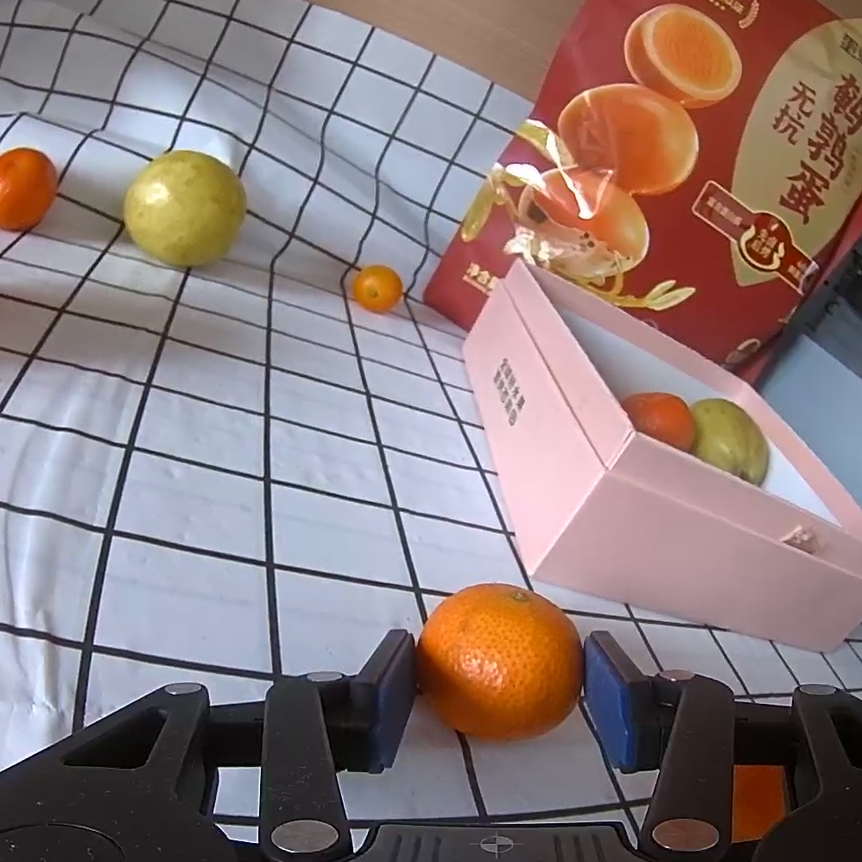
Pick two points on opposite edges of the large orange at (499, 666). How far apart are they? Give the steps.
Actual size ≈ 3.5 cm
Edge pixels: (499, 584), (499, 739)
Size in pixels = 739 − 584 = 155 px
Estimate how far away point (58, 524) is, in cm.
14.5
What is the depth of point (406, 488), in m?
0.246
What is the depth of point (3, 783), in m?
0.056
